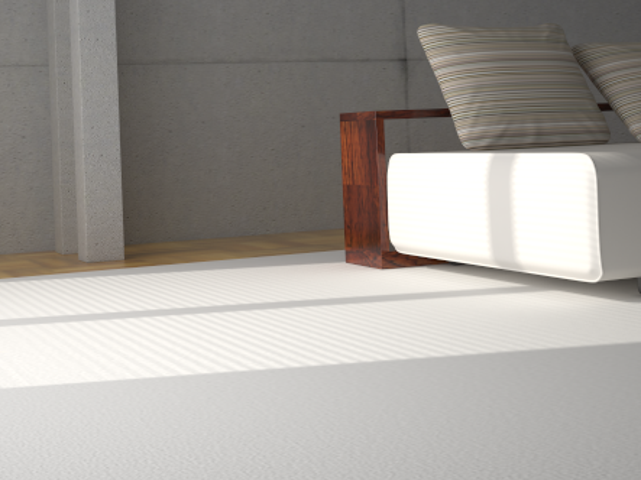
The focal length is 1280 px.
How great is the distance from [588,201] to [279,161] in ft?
13.1

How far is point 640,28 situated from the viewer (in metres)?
9.18

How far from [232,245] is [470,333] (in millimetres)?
3649

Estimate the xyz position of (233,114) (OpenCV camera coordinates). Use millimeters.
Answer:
(-544, -785, 7998)

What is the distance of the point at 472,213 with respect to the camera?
5.06 meters

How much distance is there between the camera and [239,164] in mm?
8032

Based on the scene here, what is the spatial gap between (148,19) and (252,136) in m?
0.98

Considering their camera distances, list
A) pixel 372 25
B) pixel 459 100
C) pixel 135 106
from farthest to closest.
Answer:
1. pixel 372 25
2. pixel 135 106
3. pixel 459 100

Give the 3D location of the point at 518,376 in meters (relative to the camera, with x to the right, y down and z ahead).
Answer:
(0.50, 0.34, 3.24)

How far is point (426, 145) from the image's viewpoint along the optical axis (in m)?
8.54

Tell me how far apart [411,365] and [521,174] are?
1462mm

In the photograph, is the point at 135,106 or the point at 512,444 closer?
the point at 512,444

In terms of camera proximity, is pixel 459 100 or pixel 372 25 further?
pixel 372 25

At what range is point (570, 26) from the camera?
29.3 feet

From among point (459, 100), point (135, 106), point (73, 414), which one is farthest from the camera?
point (135, 106)

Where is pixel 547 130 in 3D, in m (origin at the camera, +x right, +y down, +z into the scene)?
(1.02, -0.49, 5.70)

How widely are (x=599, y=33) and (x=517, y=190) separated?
15.3 feet

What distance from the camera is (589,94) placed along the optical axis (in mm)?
5908

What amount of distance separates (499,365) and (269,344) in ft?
2.61

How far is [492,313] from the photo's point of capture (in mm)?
4330

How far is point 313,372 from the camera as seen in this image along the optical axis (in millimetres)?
3424

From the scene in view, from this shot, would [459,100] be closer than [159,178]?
Yes

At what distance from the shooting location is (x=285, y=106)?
320 inches
